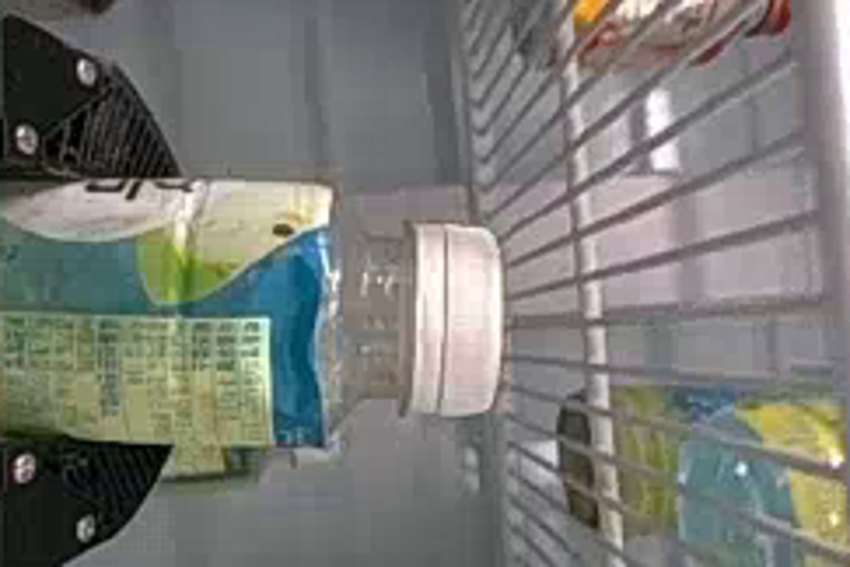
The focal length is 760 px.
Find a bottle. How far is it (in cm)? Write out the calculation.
Position in the image: (183, 313)
Opposite edges: (144, 441), (148, 179)
Span in pixels = sqrt((148 - 144)^2 + (441 - 179)^2) = 262 px
Real span: about 5.2 cm
Depth = focal length * real span / span in pixels = 760 * 5.2 / 262 = 15.1 cm
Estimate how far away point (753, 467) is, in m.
0.191
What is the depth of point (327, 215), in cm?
14.9
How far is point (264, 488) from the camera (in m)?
0.452
